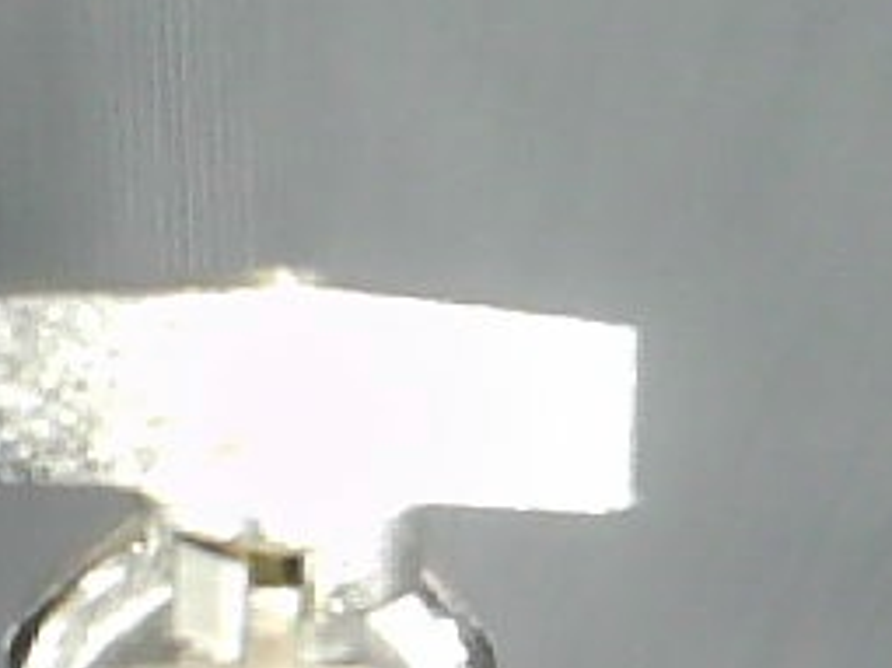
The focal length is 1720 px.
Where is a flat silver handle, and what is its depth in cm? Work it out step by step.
Location: (288, 396)
Edge pixels: (281, 543), (291, 278)
Apparent size = √((291 − 281)² + (543 − 278)²) = 265 px
Real size ≈ 1.8 cm
Depth = focal length × real size / apparent size = 1720 × 1.8 / 265 = 11.7 cm
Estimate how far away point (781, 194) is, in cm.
27.7
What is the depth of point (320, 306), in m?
0.115
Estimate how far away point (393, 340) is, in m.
0.116
